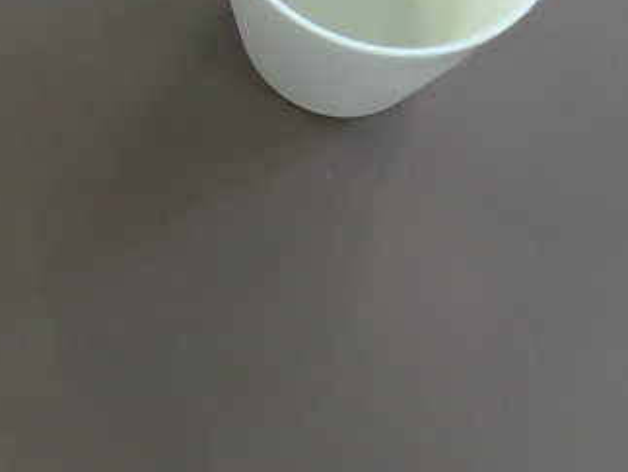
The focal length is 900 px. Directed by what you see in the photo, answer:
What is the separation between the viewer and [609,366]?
26.7 centimetres

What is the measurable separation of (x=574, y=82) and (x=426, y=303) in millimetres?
85

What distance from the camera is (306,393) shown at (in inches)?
10.04

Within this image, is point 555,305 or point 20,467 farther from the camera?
point 555,305

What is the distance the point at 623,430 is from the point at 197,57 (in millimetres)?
166

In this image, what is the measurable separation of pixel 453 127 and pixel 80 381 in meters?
0.13

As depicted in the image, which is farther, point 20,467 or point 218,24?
point 218,24

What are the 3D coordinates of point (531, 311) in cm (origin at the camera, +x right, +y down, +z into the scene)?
(6.5, 2.3, 26.6)

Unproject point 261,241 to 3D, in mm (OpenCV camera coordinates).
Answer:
(-15, 2, 260)

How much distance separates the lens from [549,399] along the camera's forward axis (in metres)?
0.26

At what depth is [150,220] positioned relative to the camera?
258mm

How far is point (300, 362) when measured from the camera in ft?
0.84

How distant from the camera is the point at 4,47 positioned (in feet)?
0.85

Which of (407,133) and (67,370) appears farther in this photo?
(407,133)

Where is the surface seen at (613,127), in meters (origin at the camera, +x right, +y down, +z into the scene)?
(0.094, -0.035, 0.279)

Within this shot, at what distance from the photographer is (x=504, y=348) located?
0.865ft

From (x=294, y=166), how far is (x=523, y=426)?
10.2 centimetres

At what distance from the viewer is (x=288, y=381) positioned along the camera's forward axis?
0.26 m

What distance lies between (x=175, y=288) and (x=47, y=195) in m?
0.04

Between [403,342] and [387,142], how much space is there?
0.194 ft

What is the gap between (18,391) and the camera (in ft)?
0.81
